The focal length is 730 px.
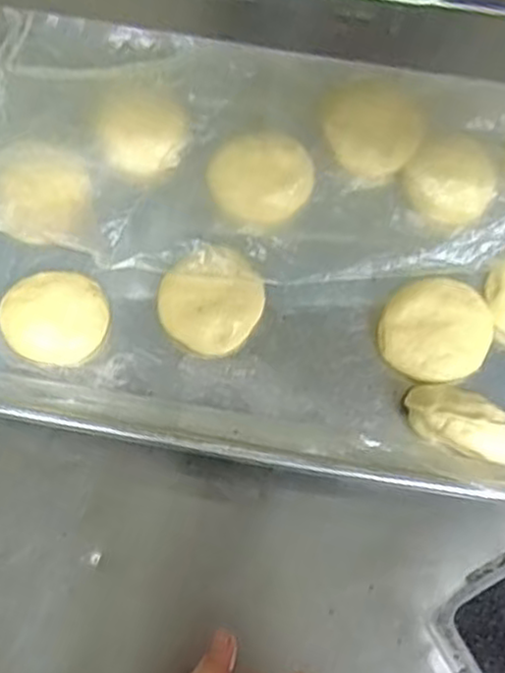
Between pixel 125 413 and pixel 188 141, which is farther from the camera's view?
pixel 188 141

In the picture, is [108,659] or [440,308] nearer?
[108,659]

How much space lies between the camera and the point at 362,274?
0.59m

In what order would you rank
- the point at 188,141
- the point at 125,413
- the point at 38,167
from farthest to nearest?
the point at 188,141 > the point at 125,413 > the point at 38,167

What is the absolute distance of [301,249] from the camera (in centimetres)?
60.2

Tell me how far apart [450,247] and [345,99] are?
0.539ft

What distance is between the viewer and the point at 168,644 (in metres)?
0.54

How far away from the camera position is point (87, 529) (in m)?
0.54

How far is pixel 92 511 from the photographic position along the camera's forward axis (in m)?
0.54

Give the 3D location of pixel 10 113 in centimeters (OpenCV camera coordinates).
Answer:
(-15.1, -13.6, 46.3)

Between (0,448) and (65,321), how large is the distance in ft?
0.36

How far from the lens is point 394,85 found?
66.1cm

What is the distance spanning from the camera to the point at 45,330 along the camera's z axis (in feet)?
1.87

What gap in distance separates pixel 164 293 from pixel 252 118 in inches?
6.64

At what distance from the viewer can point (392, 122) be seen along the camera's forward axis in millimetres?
650

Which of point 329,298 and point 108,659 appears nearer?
point 108,659

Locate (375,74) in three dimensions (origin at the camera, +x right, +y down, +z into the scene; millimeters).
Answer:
(102, -217, 663)

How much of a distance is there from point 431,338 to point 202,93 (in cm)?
26.4

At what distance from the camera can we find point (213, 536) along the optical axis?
22.06 inches

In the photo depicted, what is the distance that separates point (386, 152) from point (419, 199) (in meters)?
0.05

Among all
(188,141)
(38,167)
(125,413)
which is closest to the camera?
(38,167)

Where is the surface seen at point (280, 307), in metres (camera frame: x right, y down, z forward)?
(0.021, -0.022, 0.602)

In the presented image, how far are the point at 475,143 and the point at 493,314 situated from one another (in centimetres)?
14.3
